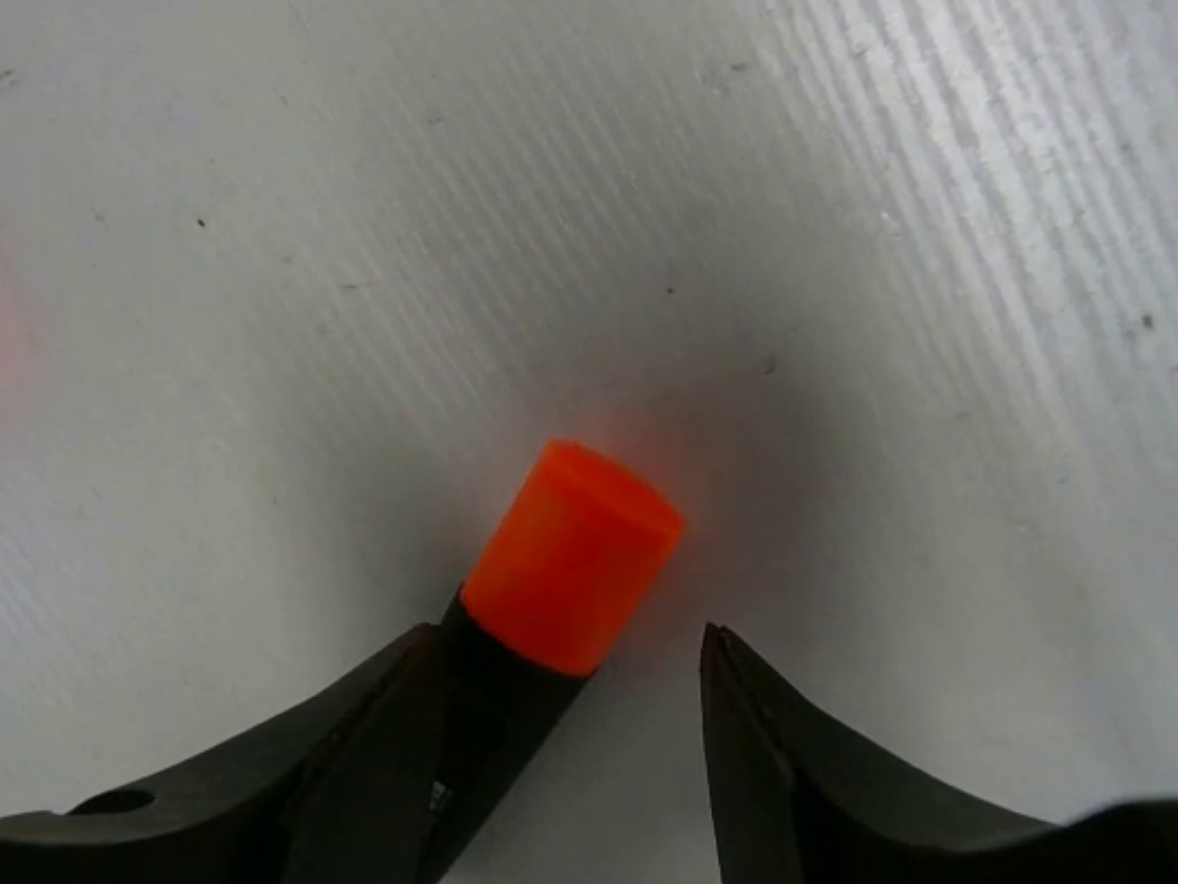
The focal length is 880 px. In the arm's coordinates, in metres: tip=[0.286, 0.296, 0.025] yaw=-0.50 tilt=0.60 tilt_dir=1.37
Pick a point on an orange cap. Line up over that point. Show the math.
Orange cap: at (587, 536)
Spot straight below the gripper: (572, 646)
Gap right in the image ~ 0.003 m
Gap up in the image ~ 0.021 m
Image right, in the arm's axes = (cos(yaw), sin(yaw)) = (cos(-0.50), sin(-0.50)) = (0.878, -0.479)
Image up, in the arm's axes = (-sin(yaw), cos(yaw)) = (0.479, 0.878)
Move = gap right * image right + gap up * image up = 0.003 * (0.878, -0.479) + 0.021 * (0.479, 0.878) = (0.013, 0.017) m
Goal = tip + move = (0.286, 0.296) + (0.013, 0.017) = (0.299, 0.313) m
Length of the move = sqrt(0.013**2 + 0.017**2) = 0.021 m
Already lined up (within 0.02 m)? 0.021 >= 0.02, so no
